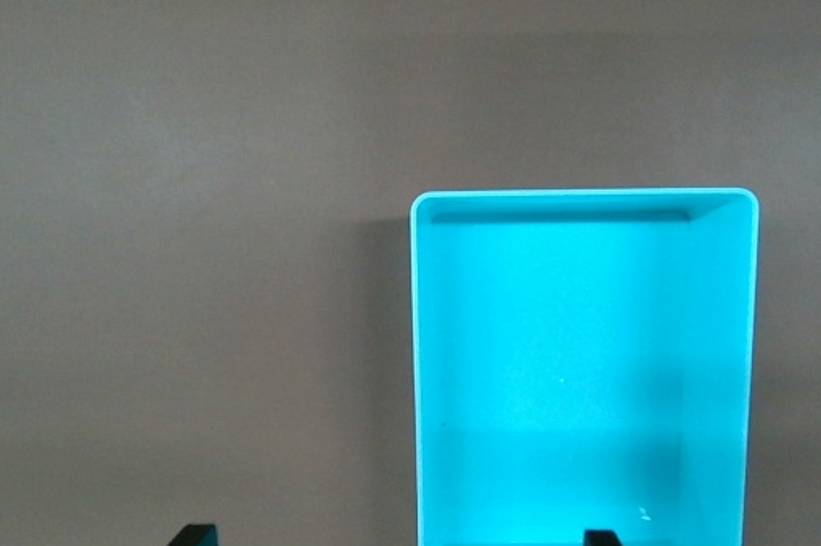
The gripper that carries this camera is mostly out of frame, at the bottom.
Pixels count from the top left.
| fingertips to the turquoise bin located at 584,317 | 399 mm |
